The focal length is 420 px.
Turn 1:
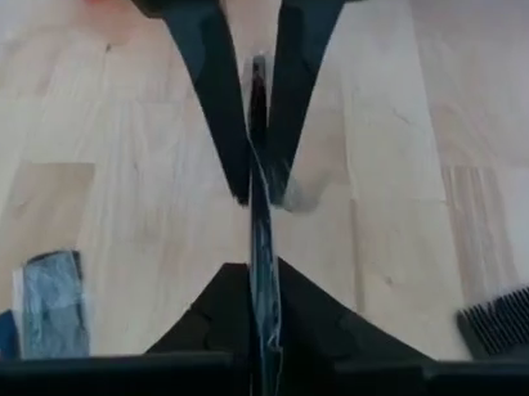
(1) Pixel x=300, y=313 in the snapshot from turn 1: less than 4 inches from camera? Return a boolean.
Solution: true
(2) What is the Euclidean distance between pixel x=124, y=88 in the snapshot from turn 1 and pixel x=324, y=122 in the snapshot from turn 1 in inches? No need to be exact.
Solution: Roughly 5 inches.
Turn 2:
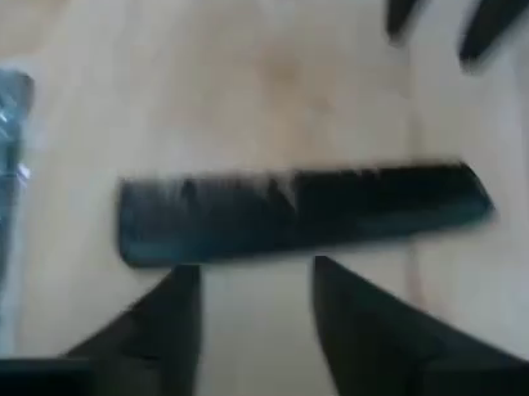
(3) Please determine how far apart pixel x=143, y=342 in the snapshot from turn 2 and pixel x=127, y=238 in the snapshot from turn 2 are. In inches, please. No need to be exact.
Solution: That's roughly 2 inches.
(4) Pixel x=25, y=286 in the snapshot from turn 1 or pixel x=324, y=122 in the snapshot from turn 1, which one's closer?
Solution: Pixel x=25, y=286 in the snapshot from turn 1, it seems.
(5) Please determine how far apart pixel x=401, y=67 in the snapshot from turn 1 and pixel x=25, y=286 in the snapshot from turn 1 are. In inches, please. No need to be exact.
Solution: 10 inches
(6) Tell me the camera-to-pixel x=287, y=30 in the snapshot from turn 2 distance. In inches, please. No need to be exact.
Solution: Roughly 7 inches from the viewpoint.
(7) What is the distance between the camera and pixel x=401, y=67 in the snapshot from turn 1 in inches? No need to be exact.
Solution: 10 inches, roughly.
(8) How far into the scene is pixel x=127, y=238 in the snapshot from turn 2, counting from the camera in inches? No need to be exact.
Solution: Approximately 4 inches.
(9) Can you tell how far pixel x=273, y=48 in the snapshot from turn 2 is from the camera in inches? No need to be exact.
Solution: Around 6 inches.
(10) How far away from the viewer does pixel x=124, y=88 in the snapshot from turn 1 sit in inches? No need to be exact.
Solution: It's 10 inches away.
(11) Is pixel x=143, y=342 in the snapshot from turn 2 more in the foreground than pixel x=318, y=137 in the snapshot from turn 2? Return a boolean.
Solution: true
